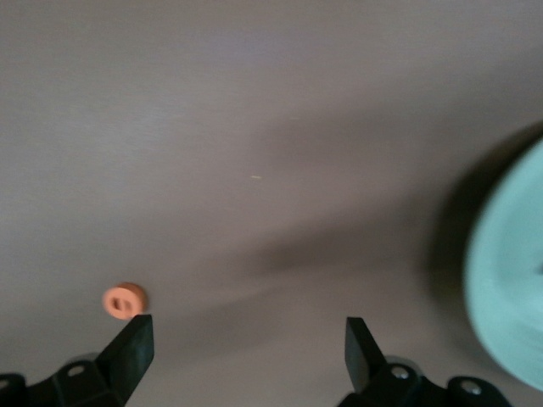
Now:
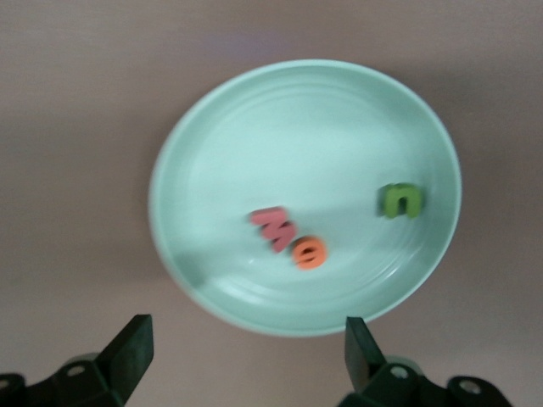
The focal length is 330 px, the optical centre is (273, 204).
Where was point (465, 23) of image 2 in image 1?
out of view
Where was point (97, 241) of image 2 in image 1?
[369, 325]
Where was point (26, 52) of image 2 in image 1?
[314, 152]
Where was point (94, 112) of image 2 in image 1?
[374, 193]
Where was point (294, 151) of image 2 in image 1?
out of view
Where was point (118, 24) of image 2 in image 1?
[402, 105]
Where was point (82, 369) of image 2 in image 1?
on the gripper
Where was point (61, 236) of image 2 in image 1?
[331, 327]
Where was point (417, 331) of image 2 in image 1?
out of view
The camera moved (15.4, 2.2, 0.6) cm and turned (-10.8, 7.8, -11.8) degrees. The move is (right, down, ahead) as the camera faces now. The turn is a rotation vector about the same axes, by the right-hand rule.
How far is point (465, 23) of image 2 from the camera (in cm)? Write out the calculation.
Match in image 1: out of view, so can't triangulate
Depth ≈ 18.9 cm
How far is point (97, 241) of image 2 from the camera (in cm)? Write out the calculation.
Match in image 1: (369, 325)
Lens distortion: small
Without the rotation = (369, 325) rotated by (10.8, -7.8, 11.8) degrees = (300, 268)
Disparity in x = 300 - 97 = 203 px
Pixels from centre = 300 - 273 = 27 px
Depth = (focal length · move right - pixels from centre · move ahead) / disparity = (330 · 15.4 - 27 · 0.6) / 203 = (5082 - 16.2) / 203 = 5065.8 / 203 = 25.0 cm
